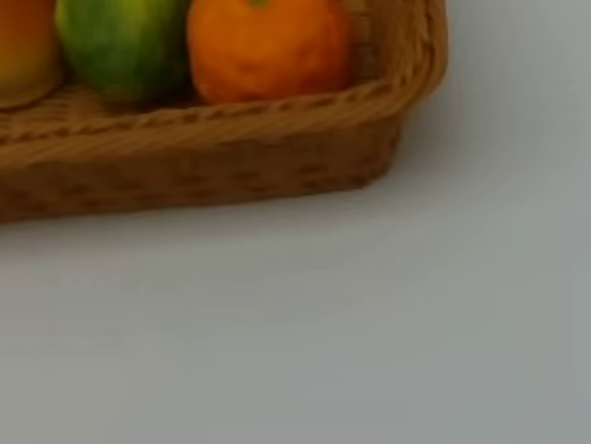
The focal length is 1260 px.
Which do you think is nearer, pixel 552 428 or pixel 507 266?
pixel 552 428

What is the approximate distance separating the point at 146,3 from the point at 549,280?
0.211 metres

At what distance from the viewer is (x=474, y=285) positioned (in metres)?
0.500

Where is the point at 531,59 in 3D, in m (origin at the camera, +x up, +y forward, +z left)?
(0.077, 0.595, -0.111)

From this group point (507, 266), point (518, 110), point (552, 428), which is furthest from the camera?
point (518, 110)

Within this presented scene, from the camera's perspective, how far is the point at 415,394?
0.466 m

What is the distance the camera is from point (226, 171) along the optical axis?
0.527 meters

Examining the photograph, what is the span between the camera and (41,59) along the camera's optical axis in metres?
0.590

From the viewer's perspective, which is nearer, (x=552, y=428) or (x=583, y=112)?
(x=552, y=428)

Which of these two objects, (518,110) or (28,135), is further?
(518,110)

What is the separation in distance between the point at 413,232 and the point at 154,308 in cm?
11.1

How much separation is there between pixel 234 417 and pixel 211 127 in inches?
4.32

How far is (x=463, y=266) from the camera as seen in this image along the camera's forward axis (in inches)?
20.02

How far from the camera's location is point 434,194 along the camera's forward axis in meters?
0.541

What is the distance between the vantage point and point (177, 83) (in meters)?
0.578

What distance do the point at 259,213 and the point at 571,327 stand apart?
147 millimetres

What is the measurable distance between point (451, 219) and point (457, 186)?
0.021 meters

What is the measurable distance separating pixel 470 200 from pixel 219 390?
0.136 m

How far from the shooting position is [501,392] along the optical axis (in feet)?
1.511

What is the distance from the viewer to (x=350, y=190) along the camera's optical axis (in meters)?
0.549

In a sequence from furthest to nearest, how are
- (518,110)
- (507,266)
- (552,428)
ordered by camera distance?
(518,110)
(507,266)
(552,428)

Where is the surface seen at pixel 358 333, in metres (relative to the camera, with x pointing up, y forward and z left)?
(-0.043, 0.491, -0.024)

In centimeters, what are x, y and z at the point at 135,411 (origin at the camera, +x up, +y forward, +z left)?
(-7.1, 48.1, 6.0)
